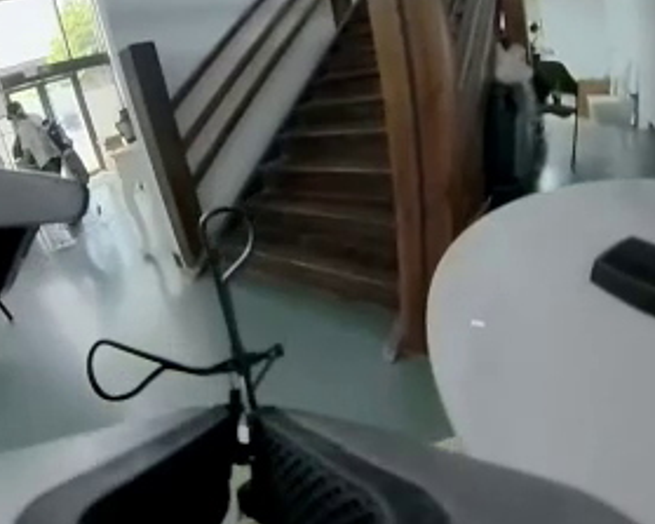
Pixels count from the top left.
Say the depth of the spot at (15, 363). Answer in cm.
I'd say 141.7 cm.

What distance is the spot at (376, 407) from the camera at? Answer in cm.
The spot at (376, 407) sits about 112.3 cm away.

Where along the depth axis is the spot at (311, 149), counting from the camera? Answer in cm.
Estimated at 212.4 cm.

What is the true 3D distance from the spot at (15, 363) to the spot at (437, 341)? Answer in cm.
roughly 214.1 cm

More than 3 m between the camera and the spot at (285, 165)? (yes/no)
no

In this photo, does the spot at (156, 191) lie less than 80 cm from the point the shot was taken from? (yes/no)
no

